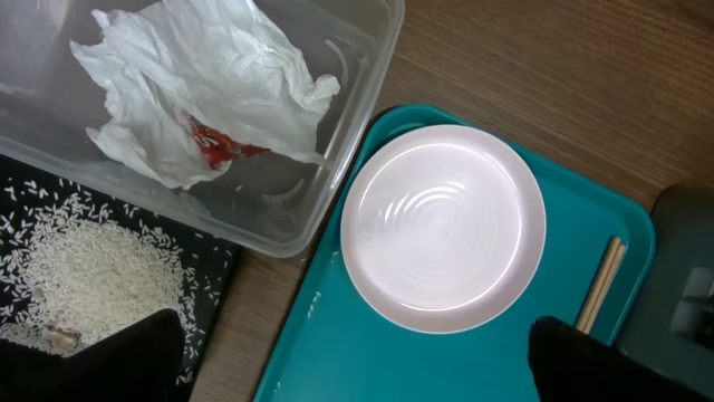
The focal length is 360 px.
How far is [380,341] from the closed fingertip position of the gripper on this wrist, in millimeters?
270

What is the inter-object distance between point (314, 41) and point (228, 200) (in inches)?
6.14

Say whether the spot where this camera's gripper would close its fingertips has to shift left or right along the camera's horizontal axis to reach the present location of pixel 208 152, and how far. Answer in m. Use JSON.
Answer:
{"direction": "left", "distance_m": 0.108}

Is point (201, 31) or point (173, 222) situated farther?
point (173, 222)

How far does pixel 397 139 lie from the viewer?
1.029ft

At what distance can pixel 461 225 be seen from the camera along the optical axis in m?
0.339

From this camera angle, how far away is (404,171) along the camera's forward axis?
0.328m

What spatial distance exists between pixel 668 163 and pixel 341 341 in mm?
369

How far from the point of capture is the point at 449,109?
335 millimetres

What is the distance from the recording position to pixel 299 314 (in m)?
0.334

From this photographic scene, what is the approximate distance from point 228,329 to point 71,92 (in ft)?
0.798

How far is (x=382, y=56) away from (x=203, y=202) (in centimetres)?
18.2

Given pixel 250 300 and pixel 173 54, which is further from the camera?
pixel 250 300

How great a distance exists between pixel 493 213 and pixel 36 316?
1.362 ft

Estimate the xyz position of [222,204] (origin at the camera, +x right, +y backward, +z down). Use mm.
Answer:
(-118, -311, 2)

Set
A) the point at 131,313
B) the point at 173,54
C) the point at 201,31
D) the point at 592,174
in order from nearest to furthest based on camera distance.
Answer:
1. the point at 173,54
2. the point at 201,31
3. the point at 131,313
4. the point at 592,174

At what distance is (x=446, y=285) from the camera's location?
343 millimetres

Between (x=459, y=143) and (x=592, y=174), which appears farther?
(x=592, y=174)

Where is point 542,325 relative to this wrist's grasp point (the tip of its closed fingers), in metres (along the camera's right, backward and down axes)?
(0.047, 0.004, -0.003)

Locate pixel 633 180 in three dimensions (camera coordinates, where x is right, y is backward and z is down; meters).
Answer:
(0.272, -0.358, -0.022)

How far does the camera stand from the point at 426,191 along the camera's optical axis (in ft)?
1.091

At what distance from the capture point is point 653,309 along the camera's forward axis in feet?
1.093

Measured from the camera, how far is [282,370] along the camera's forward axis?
0.339 m

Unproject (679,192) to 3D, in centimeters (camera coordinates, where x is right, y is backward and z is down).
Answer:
(31.4, -35.2, -1.0)

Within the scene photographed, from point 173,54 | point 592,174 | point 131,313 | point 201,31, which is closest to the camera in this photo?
point 173,54

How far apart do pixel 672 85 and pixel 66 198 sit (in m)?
0.569

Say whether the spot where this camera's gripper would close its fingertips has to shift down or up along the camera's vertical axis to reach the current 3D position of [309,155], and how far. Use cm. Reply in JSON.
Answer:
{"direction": "up", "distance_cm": 7.1}
